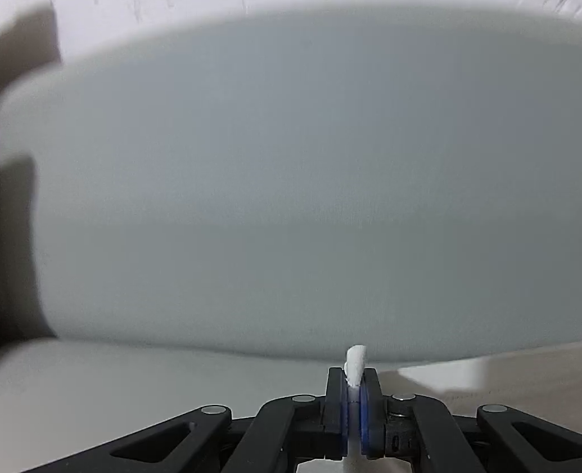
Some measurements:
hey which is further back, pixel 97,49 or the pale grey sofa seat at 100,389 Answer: pixel 97,49
